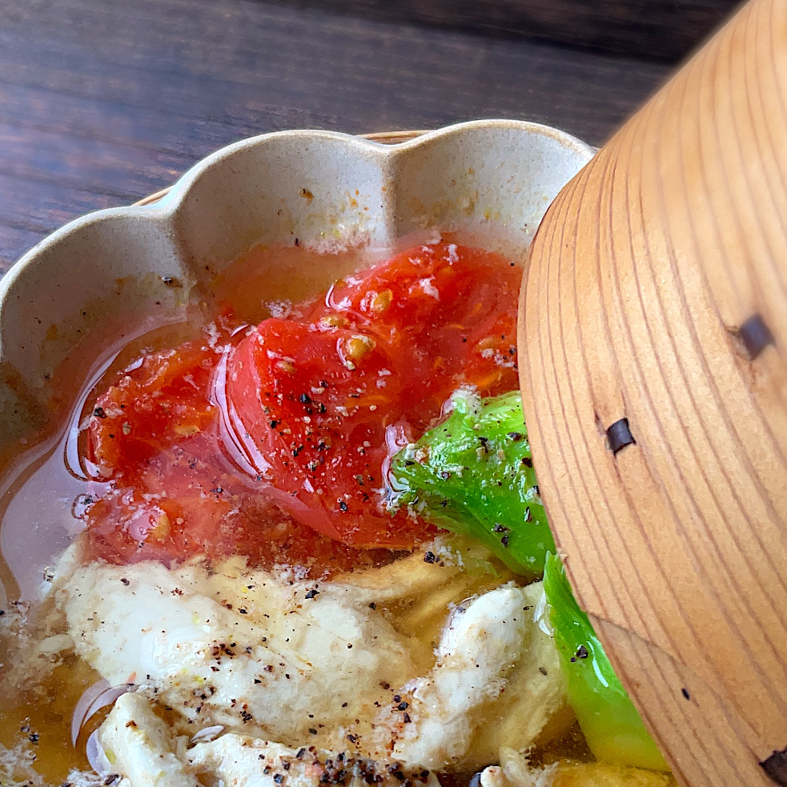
| the spot at (565, 783) distance from lens | 19.0 cm |
| camera range to the sliced tomato located at (298, 415) | 21.1 cm |
| the spot at (118, 40) depth (from camera) | 27.9 cm |
